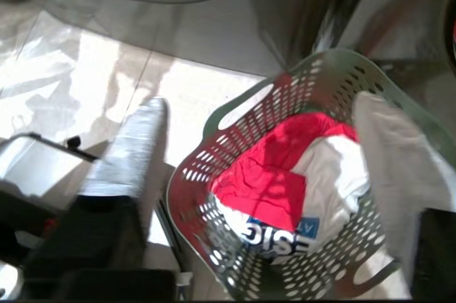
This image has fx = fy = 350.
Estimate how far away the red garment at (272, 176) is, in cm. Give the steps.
Physical span ≈ 24.3 cm
Opposite edges: (247, 213), (318, 112)
Span in pixels = √((318 - 247)² + (213 - 112)²) = 123 px
Distance = focal length · physical span / span in pixels = 350 · 24.3 / 123 = 69.1 cm
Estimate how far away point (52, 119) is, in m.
0.840
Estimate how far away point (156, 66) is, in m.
0.827
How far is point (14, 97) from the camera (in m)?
0.863
